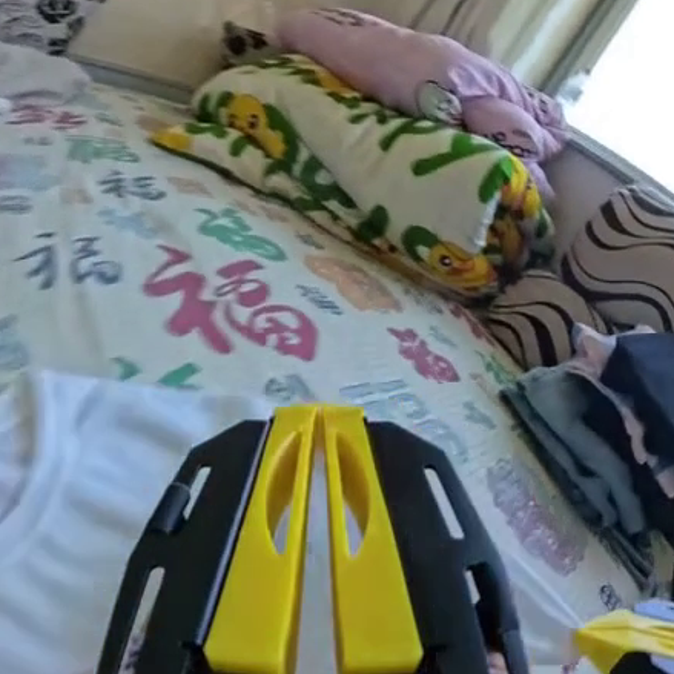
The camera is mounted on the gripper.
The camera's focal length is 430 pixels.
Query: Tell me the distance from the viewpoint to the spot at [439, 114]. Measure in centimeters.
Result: It's 98.7 centimeters away.
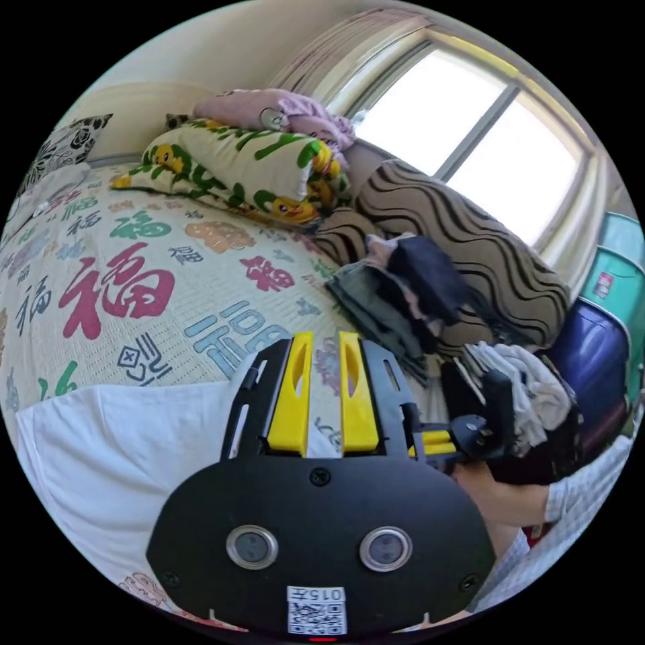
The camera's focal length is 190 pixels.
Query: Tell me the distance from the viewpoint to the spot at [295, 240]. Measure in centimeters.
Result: It's 72.0 centimeters away.
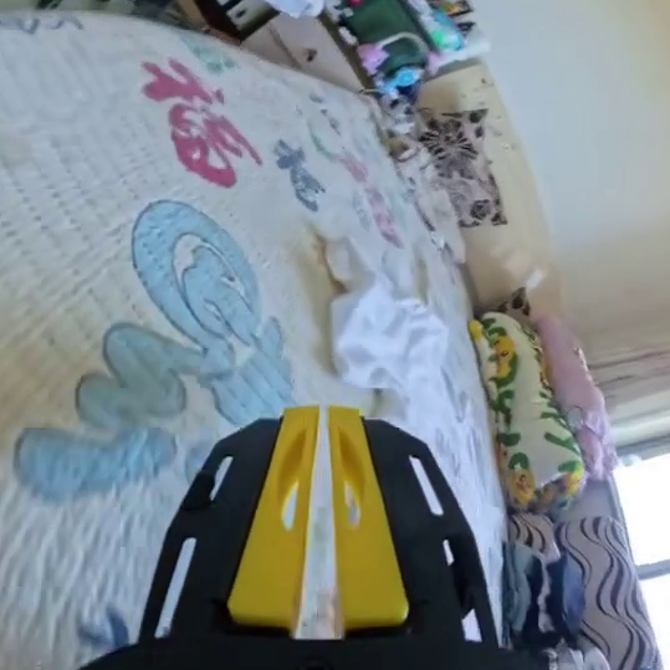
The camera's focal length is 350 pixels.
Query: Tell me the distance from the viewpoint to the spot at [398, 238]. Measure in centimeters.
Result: It's 77.6 centimeters away.
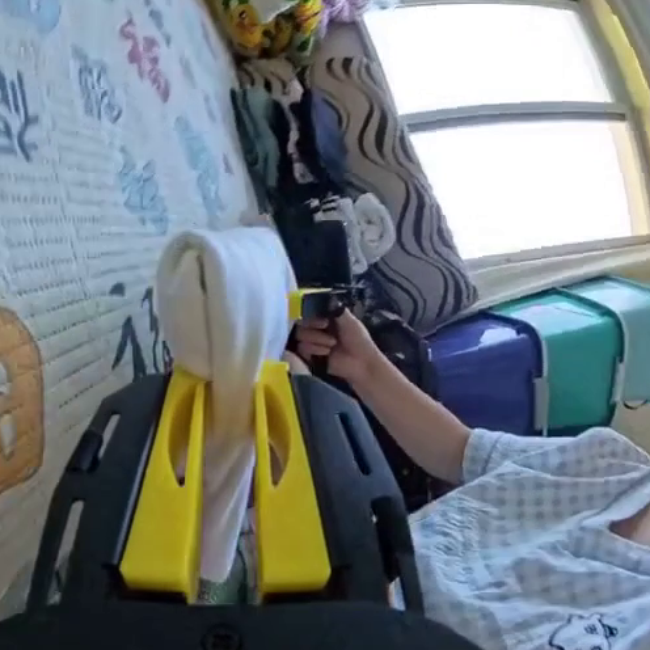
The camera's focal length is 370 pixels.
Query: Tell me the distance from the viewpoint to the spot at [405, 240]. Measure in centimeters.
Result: It's 140.0 centimeters away.
